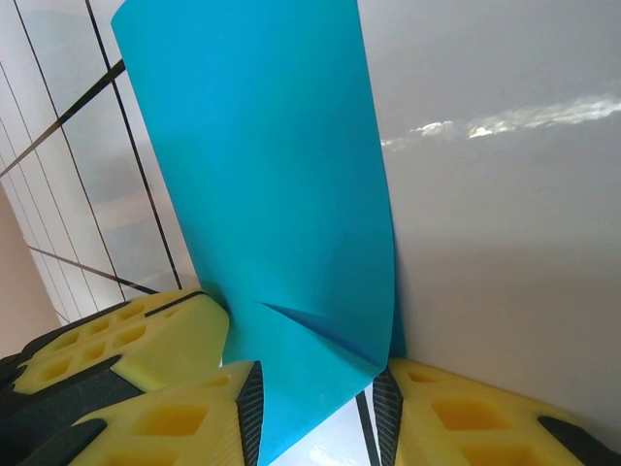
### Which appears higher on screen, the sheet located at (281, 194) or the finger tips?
the sheet located at (281, 194)

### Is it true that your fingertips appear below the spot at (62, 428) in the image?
no

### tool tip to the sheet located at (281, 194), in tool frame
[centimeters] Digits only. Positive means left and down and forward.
[0.9, -3.8, 2.5]

